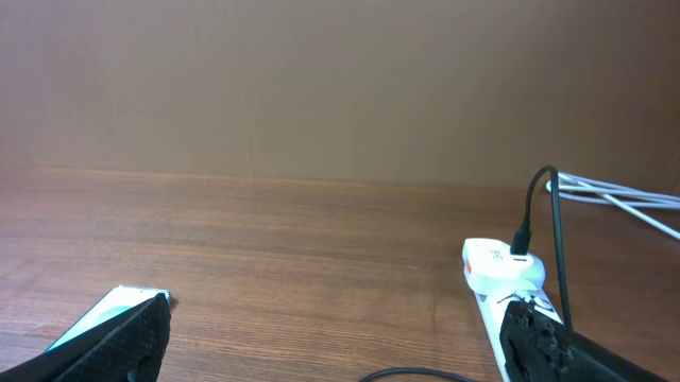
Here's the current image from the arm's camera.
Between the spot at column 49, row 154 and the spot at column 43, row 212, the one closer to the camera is the spot at column 43, row 212.
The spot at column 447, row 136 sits 0.60 meters from the camera.
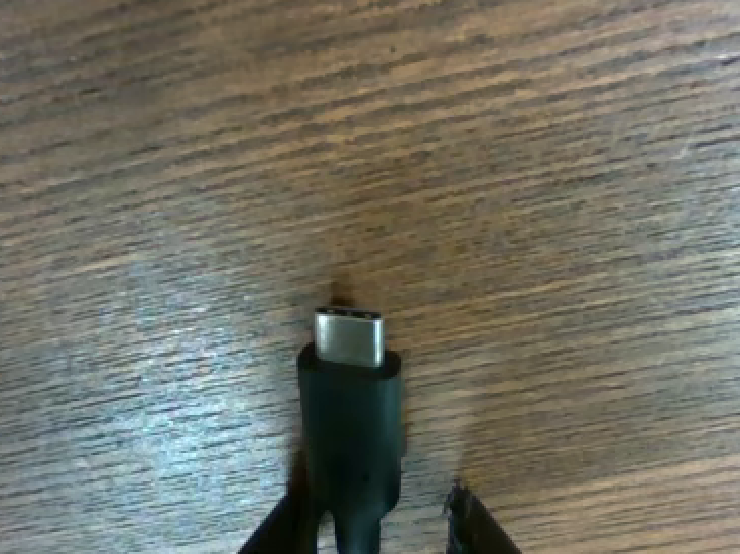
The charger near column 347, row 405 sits 0.08 meters from the camera.
